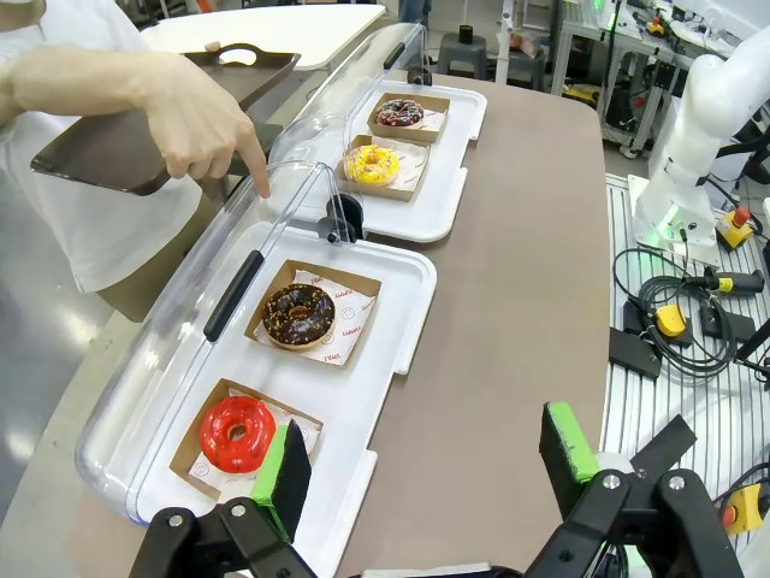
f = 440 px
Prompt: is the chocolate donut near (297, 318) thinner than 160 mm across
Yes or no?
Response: Yes.

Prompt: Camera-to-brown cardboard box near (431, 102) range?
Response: Roughly 837 mm.

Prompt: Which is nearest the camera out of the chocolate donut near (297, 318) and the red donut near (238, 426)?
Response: The red donut.

